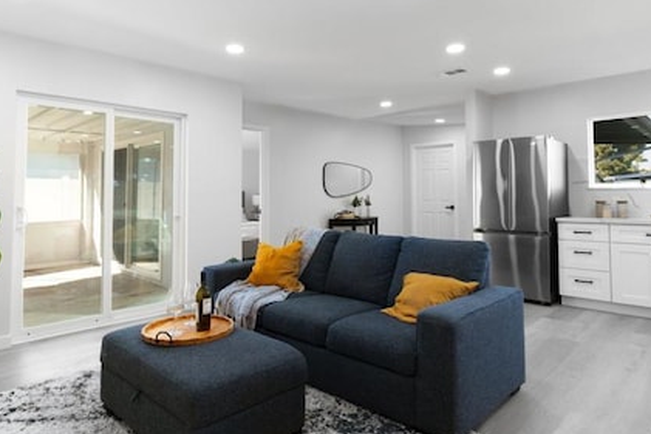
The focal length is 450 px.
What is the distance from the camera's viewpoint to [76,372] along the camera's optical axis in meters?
3.04

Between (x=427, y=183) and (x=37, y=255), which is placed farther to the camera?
(x=427, y=183)

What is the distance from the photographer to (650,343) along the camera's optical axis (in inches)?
146

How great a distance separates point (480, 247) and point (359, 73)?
260 cm

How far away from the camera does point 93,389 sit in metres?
2.77

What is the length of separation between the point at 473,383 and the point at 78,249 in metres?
3.51

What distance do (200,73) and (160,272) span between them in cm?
212

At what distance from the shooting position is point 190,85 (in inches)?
179

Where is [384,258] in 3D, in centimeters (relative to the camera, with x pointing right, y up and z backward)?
(41, -28, -317)

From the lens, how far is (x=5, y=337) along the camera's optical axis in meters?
3.50

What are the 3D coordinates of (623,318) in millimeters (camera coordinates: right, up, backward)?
(2831, -948, -4459)

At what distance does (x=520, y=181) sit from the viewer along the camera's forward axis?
16.4 feet

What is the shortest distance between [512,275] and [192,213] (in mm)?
3551

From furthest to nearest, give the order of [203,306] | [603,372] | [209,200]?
1. [209,200]
2. [603,372]
3. [203,306]

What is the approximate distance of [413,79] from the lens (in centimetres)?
496

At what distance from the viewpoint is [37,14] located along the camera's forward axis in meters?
3.06

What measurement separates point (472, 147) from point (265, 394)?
169 inches

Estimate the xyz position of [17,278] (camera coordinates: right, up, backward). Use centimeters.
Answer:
(-247, -49, -359)

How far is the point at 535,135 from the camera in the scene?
218 inches

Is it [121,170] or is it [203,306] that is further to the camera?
[121,170]

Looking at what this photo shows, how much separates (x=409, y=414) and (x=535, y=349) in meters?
1.69

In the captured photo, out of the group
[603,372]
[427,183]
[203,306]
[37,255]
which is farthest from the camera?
[427,183]

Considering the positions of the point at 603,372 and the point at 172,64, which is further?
the point at 172,64
